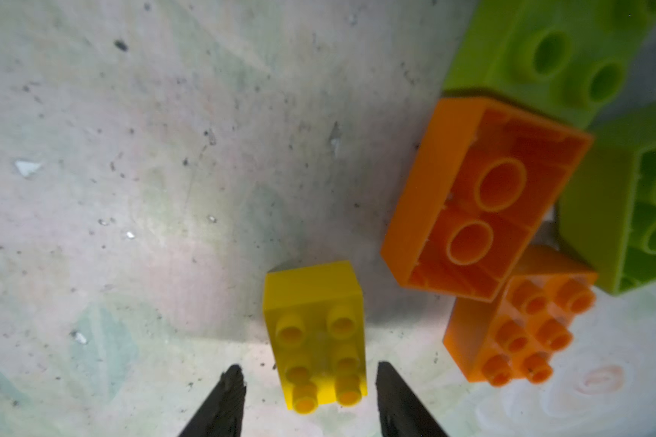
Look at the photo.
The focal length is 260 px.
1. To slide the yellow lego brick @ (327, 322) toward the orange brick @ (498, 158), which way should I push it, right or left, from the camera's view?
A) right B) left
A)
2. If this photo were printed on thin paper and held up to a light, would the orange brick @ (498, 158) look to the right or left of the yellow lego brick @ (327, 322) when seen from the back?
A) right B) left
B)
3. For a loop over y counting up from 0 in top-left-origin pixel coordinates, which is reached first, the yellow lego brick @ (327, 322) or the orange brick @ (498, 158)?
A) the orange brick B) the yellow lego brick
A)
